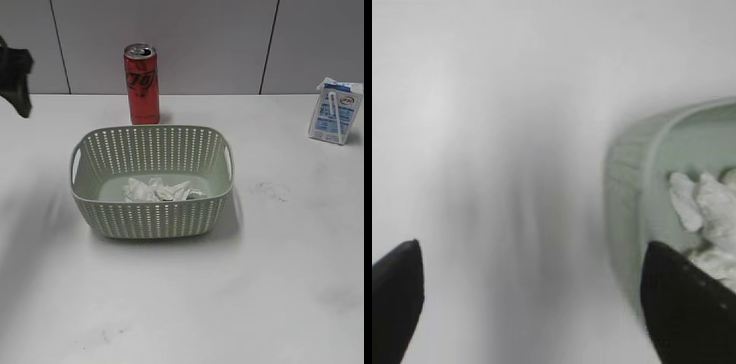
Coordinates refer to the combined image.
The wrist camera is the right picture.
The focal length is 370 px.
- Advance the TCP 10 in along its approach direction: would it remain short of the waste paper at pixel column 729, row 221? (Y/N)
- N
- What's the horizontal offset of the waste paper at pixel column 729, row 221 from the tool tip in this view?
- right: 5.3 in
